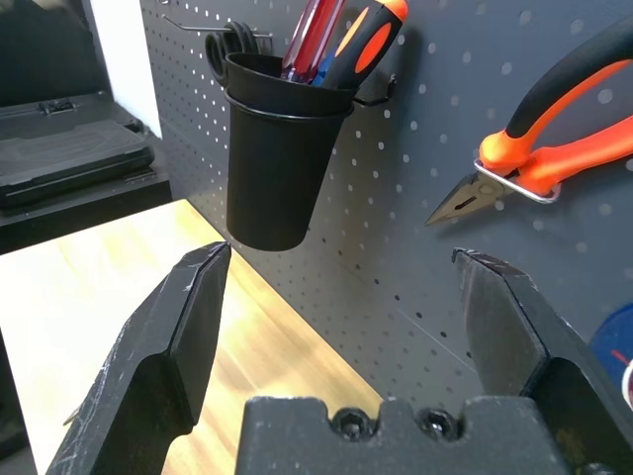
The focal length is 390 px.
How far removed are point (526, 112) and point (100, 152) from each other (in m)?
0.938

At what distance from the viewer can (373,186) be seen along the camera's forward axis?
1.033ft

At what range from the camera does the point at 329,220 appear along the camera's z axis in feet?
1.236

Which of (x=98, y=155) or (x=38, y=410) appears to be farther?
(x=98, y=155)

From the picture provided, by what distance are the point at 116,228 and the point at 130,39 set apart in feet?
2.059

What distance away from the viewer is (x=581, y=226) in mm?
204

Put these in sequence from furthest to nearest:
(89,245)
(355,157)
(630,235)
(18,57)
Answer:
1. (18,57)
2. (89,245)
3. (355,157)
4. (630,235)

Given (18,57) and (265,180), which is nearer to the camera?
(265,180)

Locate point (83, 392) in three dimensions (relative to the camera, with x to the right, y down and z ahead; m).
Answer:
(-0.225, 0.155, 0.388)

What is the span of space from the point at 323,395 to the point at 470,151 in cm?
28.9

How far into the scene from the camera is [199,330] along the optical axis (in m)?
0.095

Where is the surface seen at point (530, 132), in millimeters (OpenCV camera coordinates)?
(99, -47, 174)

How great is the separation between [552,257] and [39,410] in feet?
1.478

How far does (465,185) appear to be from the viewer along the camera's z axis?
0.223m

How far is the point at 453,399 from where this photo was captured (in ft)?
1.073

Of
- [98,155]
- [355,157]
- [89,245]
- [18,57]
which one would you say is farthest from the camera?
[18,57]

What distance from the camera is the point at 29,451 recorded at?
2.889ft

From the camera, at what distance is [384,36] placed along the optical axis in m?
0.221

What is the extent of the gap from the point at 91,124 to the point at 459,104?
1052 mm

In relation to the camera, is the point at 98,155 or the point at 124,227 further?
the point at 98,155

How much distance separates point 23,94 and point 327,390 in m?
1.334

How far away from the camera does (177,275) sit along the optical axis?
10.0cm

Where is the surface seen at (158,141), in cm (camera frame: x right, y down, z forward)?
(-41.4, -26.5, 107.5)
